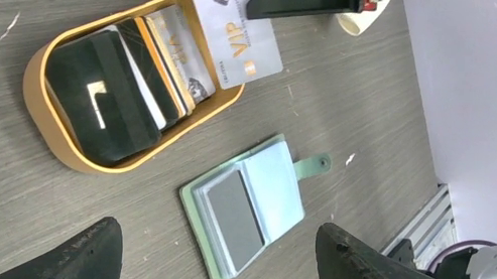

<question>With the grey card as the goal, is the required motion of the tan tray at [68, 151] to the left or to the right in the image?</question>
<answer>right</answer>
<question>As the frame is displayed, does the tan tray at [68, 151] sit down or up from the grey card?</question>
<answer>up</answer>
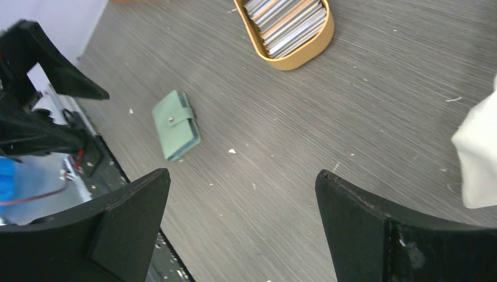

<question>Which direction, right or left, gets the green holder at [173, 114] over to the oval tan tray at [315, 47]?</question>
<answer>right</answer>
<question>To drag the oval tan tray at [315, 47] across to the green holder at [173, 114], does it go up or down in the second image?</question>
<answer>down</answer>
